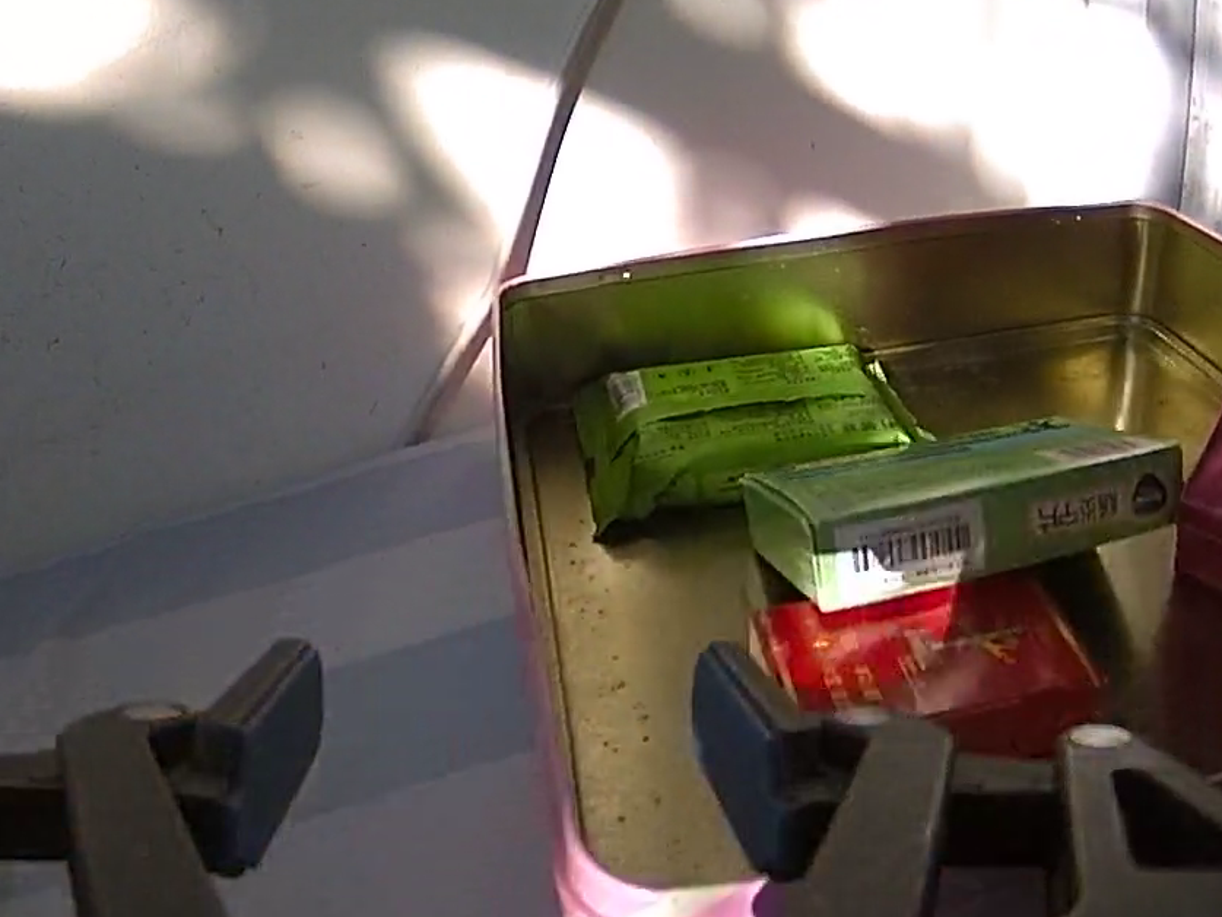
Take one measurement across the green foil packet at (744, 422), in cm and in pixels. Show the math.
True size ≈ 12.1 cm
Endpoints: (582, 460), (892, 389)
Size in the image = √((892 - 582)² + (460 - 389)²) = 318 px
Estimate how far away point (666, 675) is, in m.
0.311
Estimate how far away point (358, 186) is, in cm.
41.2
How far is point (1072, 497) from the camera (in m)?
0.282
